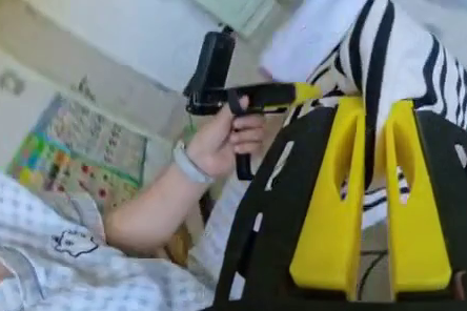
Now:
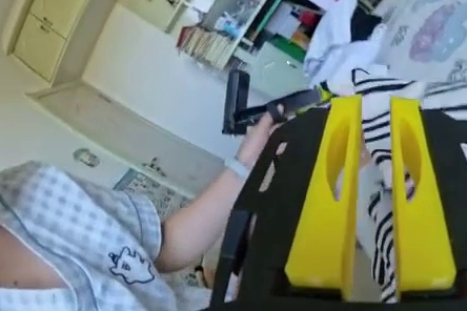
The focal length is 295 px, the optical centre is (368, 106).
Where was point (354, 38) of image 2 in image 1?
out of view
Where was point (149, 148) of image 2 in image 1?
[78, 67]
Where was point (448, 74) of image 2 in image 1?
out of view
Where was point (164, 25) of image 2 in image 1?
out of view
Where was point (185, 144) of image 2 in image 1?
[116, 59]
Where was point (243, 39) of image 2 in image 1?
out of view
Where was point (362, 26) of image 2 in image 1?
out of view
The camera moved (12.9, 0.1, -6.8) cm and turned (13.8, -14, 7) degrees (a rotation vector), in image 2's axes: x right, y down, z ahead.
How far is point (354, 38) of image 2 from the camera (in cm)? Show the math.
Match in image 1: out of view, so can't triangulate
Depth ≈ 72.5 cm
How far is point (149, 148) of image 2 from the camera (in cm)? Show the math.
Match in image 1: (78, 67)
Lens distortion: too large to triangulate
Depth ≈ 198.9 cm
